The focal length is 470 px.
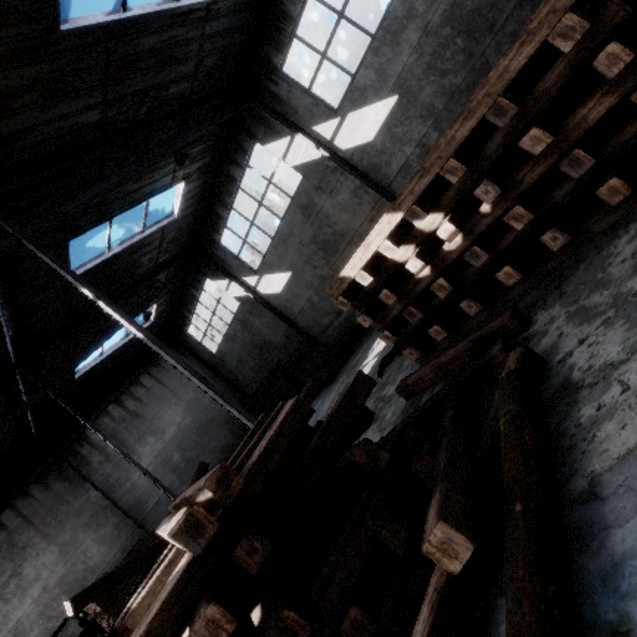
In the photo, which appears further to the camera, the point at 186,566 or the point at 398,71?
the point at 398,71

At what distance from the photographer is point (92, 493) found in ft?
69.6

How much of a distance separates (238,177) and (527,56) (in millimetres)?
12683

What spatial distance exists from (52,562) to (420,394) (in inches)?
769

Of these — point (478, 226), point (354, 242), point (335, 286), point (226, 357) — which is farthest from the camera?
point (226, 357)

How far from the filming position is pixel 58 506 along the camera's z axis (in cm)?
2049

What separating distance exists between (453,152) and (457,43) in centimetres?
645

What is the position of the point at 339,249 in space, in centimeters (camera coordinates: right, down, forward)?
(67, -238, 1591)

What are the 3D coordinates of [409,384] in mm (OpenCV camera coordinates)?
(1312, 935, 7244)

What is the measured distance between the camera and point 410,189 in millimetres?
6060

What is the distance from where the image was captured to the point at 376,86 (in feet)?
38.1

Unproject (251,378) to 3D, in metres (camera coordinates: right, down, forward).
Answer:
(-3.59, 3.01, 24.81)

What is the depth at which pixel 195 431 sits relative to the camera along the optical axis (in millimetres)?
24286

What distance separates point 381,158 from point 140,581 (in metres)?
12.2

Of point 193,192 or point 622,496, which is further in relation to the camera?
point 193,192

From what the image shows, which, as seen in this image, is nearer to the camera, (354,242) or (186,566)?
(186,566)

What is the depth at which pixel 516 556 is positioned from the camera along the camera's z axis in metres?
2.73

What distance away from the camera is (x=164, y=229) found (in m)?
16.5

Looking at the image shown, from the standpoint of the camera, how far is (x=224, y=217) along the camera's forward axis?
17.6 metres

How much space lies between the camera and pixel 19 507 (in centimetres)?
1991

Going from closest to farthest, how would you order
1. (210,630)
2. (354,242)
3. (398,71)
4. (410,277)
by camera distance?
(210,630) < (410,277) < (398,71) < (354,242)

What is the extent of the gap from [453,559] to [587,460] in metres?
1.11

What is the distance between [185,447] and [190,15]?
19.5m
